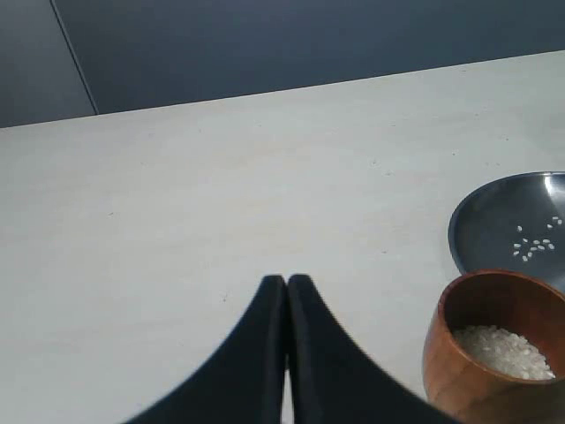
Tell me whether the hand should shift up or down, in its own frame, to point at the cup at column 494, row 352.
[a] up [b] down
b
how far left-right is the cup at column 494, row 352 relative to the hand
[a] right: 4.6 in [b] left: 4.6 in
a
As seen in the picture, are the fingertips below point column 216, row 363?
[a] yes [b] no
b
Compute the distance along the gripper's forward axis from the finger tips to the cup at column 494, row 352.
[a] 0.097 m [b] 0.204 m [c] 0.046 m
a
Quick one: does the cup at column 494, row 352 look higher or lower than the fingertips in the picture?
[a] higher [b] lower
b
